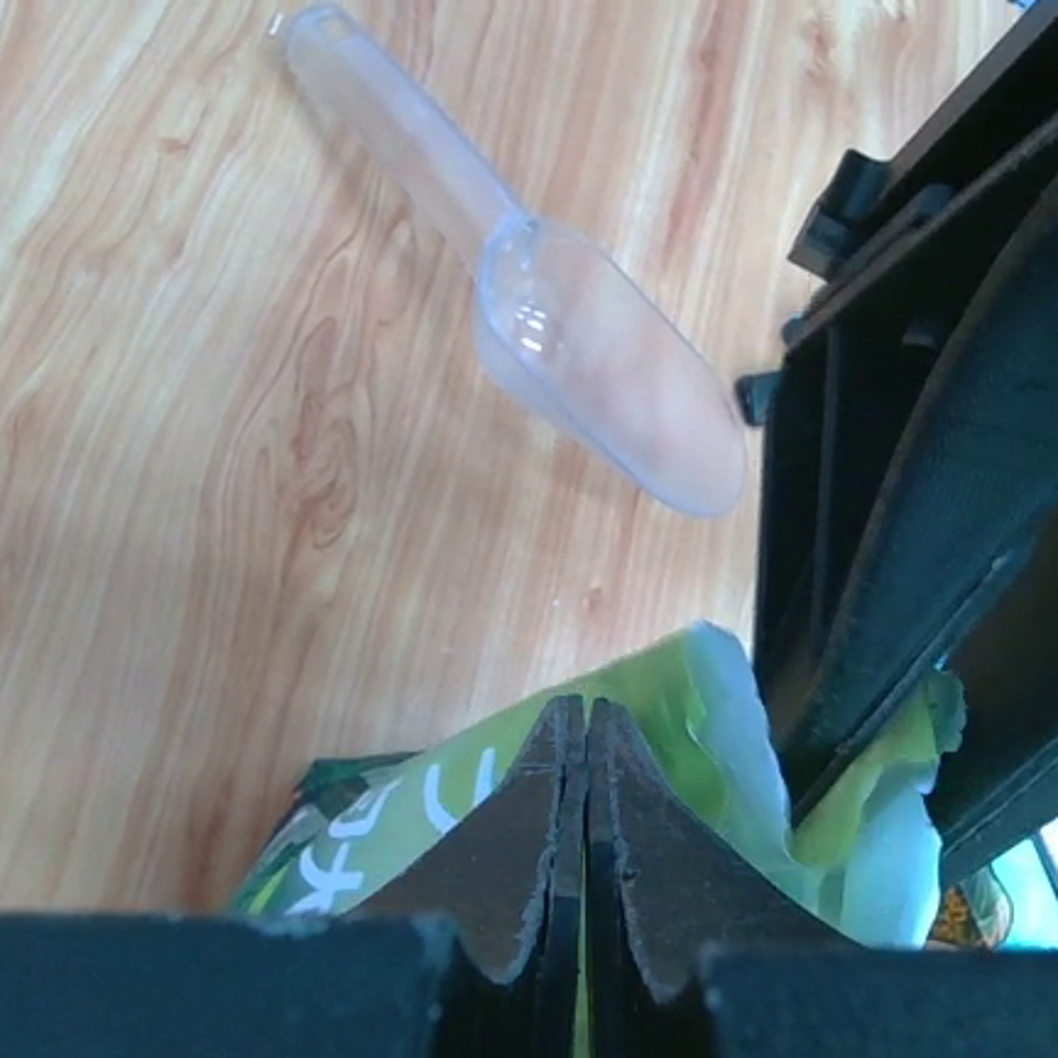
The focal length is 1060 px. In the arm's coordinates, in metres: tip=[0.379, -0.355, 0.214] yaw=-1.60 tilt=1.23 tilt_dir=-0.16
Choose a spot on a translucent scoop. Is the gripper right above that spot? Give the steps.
Translucent scoop: pixel (586, 353)
Where the gripper would land: (352, 836)
Error right in the image ≈ 0.069 m
Error up in the image ≈ 0.177 m
Image right, in the arm's axes = (cos(yaw), sin(yaw)) = (cos(-1.60), sin(-1.60)) = (-0.029, -1.000)
Image up, in the arm's axes = (-sin(yaw), cos(yaw)) = (1.000, -0.029)
Move = error right × image right + error up × image up = 0.069 × (-0.029, -1.000) + 0.177 × (1.000, -0.029) = (0.175, -0.074) m
Goal = tip + move = (0.379, -0.355) + (0.175, -0.074) = (0.554, -0.429) m
Length of the move = √(0.175² + (-0.074)²) = 0.190 m
Lined up (within 0.02 m)? 0.190 ≥ 0.02, so no
